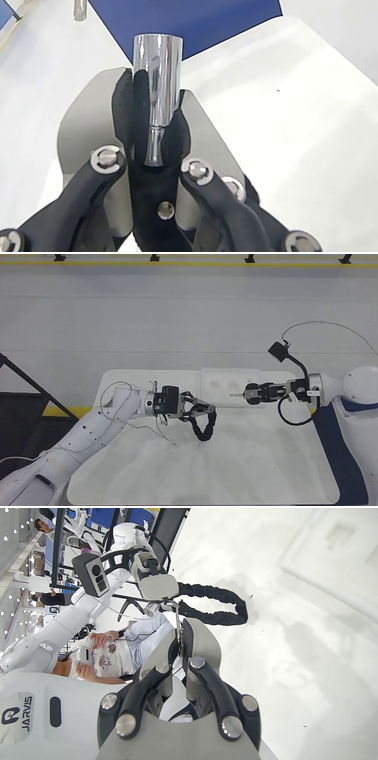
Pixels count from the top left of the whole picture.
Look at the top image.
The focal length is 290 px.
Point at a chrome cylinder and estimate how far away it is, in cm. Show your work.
Position in the image: (157, 70)
Endpoints: (155, 165), (158, 33)
Apparent size = √((158 - 155)² + (165 - 33)²) = 132 px
True size ≈ 5.0 cm
Depth = focal length × true size / apparent size = 290 × 5.0 / 132 = 11.0 cm
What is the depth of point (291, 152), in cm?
40.7
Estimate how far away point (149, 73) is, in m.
0.108
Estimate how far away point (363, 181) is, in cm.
33.3
